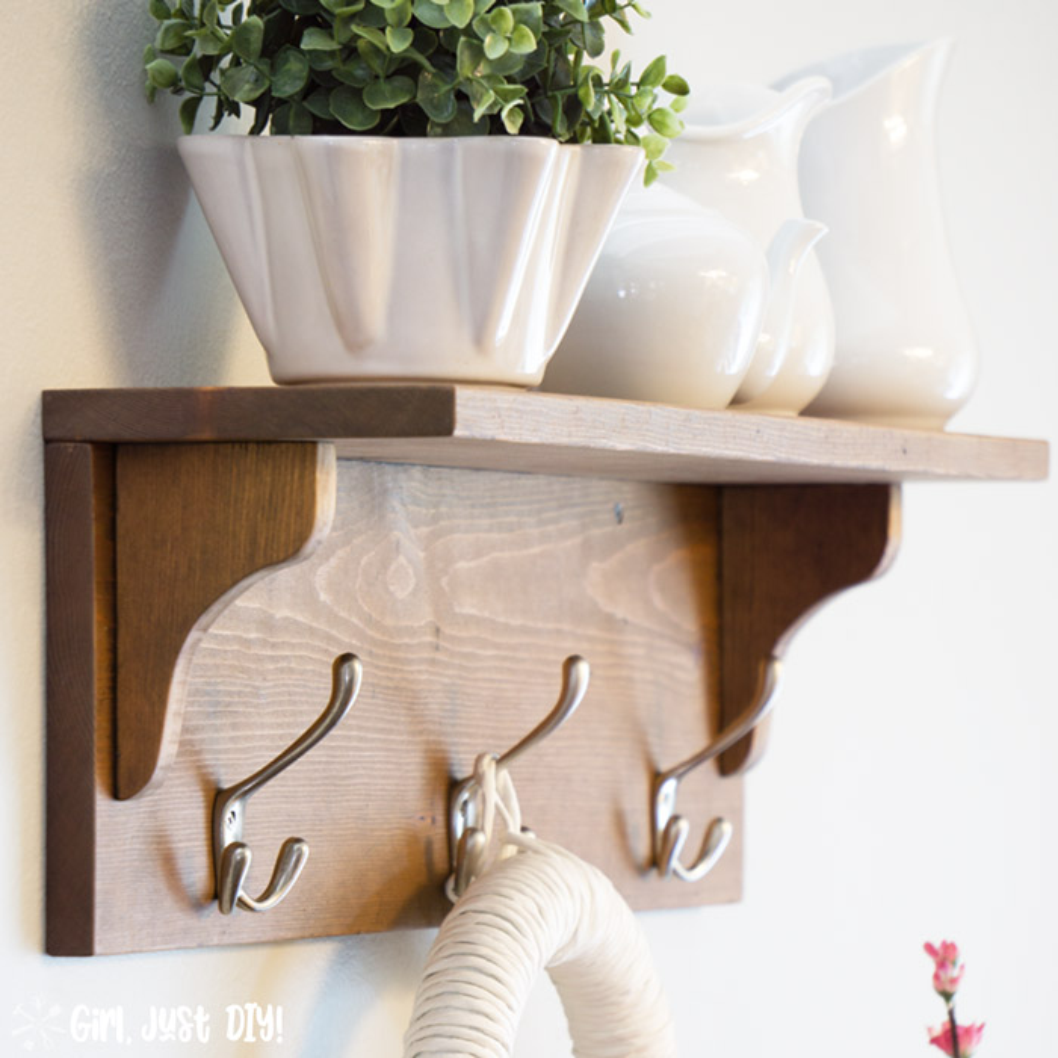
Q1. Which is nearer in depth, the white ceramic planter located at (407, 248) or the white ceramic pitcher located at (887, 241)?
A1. the white ceramic planter

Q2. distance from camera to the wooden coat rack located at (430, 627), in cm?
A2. ~119.6cm

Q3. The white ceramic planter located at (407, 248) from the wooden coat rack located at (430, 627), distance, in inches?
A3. ~10.2in

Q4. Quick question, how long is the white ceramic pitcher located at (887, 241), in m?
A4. ~0.184m

